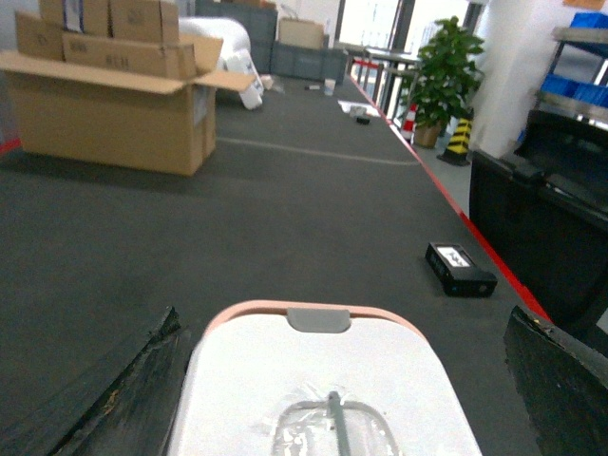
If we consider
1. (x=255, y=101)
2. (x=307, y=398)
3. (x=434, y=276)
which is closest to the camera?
(x=307, y=398)

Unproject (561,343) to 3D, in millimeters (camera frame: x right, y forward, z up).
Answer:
(54, 81, -23)

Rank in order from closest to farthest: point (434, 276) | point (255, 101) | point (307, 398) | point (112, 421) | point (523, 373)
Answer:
point (112, 421)
point (523, 373)
point (307, 398)
point (434, 276)
point (255, 101)

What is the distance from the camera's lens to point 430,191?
3.973ft

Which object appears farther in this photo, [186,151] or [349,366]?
[186,151]

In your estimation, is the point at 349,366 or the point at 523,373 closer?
the point at 523,373

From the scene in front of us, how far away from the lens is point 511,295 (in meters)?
0.774

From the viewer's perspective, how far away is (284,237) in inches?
33.48

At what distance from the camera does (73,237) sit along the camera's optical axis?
73.2 cm

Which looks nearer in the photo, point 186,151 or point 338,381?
point 338,381

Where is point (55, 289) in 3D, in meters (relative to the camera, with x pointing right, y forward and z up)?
(-0.408, 0.607, -0.085)

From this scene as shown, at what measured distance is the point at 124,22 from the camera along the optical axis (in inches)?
36.05

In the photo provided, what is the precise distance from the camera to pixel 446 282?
0.754m

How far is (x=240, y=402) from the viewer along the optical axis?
0.308m

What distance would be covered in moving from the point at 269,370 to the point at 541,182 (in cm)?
81.5

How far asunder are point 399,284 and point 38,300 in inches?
24.23

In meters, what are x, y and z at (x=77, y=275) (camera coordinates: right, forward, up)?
(-0.395, 0.643, -0.066)

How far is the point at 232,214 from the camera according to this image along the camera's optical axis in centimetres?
90.2

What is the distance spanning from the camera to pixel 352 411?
31.6 centimetres

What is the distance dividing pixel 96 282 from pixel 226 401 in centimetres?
44.0

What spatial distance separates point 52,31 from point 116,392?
1.150 m

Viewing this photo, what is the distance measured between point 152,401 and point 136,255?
0.693 m

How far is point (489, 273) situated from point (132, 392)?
790 mm
